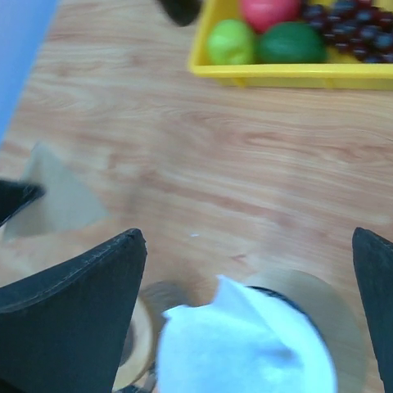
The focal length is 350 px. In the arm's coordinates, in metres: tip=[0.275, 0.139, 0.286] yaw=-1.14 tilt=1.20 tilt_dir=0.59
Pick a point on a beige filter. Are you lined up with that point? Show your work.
Beige filter: at (62, 200)
Where the gripper would land if lowered straight down: (340, 276)
Gap right in the picture ≈ -0.275 m
Gap up in the picture ≈ 0.081 m
Picture right, in the arm's axes = (cos(yaw), sin(yaw)) = (cos(-1.14), sin(-1.14)) = (0.418, -0.909)
Picture up, in the arm's axes = (-sin(yaw), cos(yaw)) = (0.909, 0.418)
Move = gap right · picture right + gap up · picture up = -0.275 · (0.418, -0.909) + 0.081 · (0.909, 0.418) = (-0.041, 0.284) m
Target = tip + move = (0.275, 0.139) + (-0.041, 0.284) = (0.234, 0.423) m
Length of the move = √((-0.041)² + 0.284²) = 0.287 m
Lined up (within 0.02 m)? 0.287 ≥ 0.02, so no
